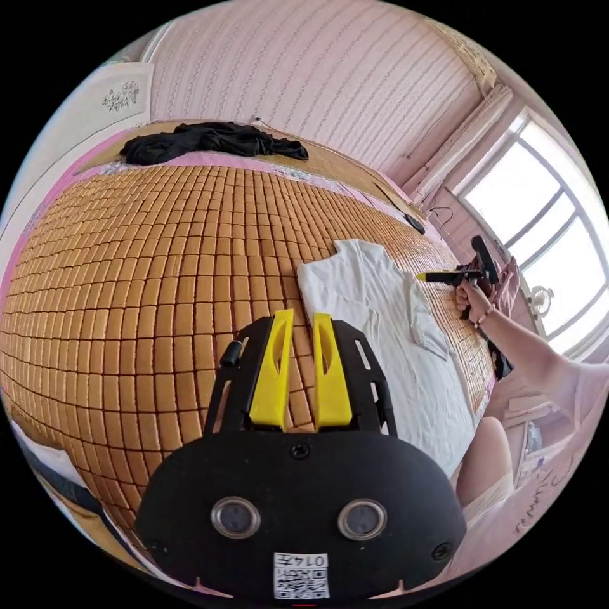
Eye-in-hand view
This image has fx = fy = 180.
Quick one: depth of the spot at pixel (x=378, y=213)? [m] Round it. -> 0.62
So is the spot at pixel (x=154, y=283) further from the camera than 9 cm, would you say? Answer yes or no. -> Yes.
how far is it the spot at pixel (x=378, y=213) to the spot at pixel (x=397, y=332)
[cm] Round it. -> 54
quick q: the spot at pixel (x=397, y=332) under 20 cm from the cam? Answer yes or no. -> No.
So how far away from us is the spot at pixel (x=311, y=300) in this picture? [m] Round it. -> 0.25
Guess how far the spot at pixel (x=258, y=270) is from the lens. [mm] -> 245
